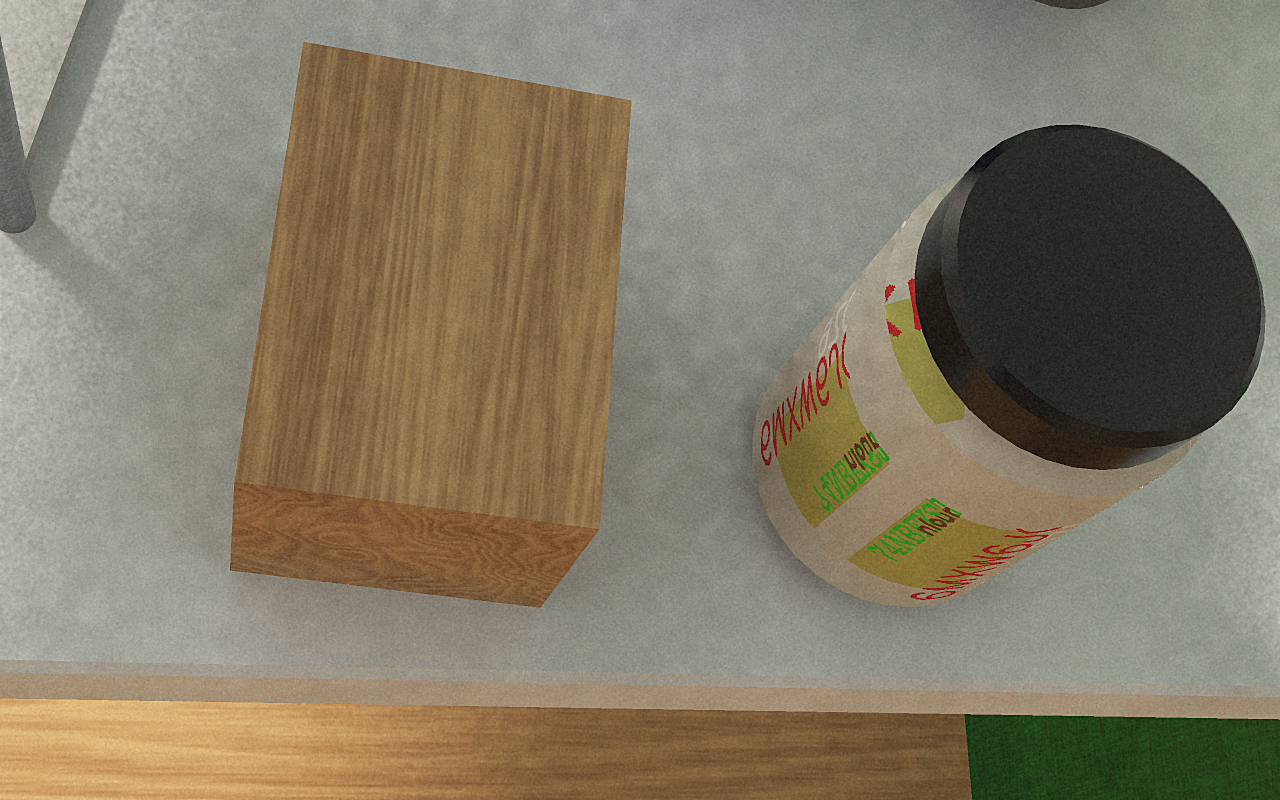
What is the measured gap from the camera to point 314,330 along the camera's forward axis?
0.293m

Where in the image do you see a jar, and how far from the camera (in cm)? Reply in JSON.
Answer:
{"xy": [1009, 366], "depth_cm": 26.8}

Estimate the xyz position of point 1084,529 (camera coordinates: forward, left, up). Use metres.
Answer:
(0.379, -0.098, -0.028)

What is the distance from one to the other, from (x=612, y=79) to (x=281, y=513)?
144 millimetres

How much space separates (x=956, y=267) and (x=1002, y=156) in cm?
2.3

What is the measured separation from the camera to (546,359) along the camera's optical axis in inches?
11.85

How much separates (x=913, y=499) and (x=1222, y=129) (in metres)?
0.176

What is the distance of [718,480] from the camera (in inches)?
14.28

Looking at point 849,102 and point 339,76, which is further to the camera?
point 849,102

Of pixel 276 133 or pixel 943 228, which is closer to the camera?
pixel 943 228

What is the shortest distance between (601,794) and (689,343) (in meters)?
0.912

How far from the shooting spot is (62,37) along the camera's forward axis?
1.170ft

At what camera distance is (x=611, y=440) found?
36.0 centimetres

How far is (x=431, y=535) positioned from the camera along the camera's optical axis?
0.302 metres

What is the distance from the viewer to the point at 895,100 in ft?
1.335

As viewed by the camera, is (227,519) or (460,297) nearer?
(460,297)

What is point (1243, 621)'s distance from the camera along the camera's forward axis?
1.247 feet

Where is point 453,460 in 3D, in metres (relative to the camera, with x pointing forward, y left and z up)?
(0.291, 0.031, -0.010)
